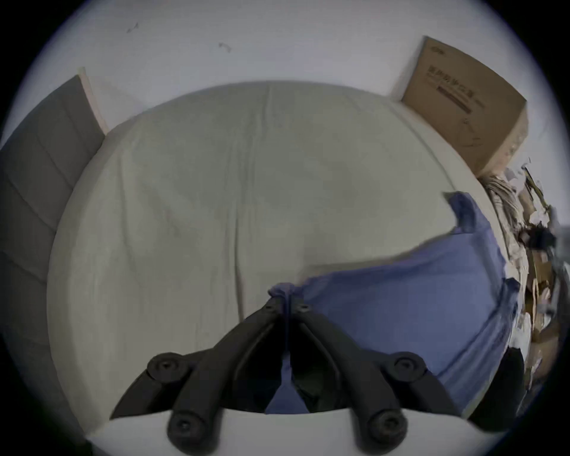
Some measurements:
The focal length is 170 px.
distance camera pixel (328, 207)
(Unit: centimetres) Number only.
21.0
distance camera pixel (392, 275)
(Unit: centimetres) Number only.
17.2
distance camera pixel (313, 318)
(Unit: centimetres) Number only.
7.8
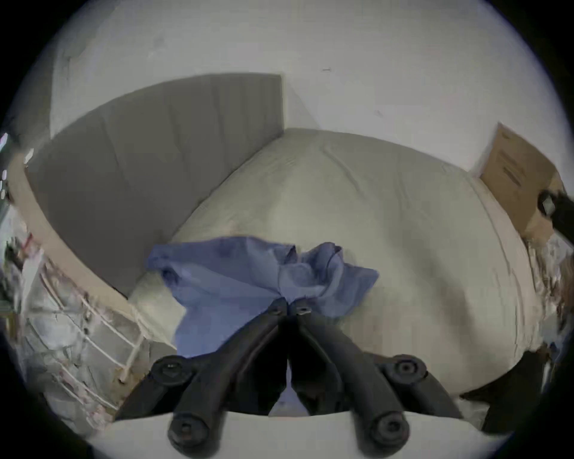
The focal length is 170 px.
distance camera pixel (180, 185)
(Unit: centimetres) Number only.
35.9
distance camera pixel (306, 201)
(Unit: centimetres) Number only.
43.5
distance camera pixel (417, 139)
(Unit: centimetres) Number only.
74.8
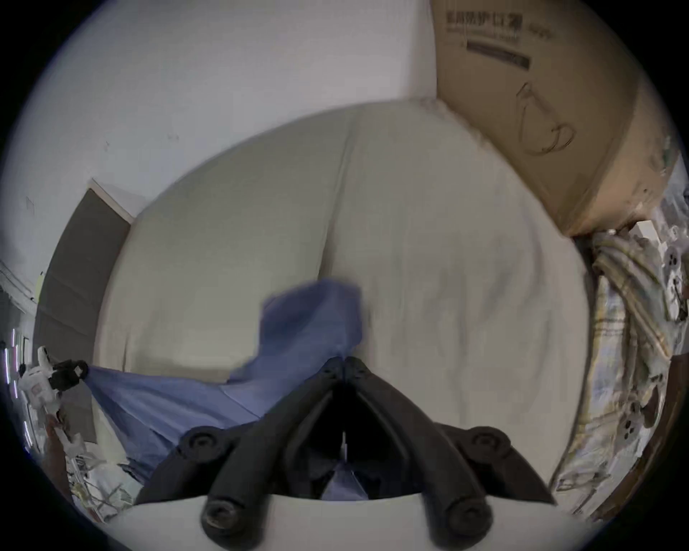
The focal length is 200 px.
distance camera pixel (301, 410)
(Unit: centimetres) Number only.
6.4
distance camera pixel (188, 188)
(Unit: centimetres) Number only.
50.3
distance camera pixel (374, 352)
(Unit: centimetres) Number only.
19.3
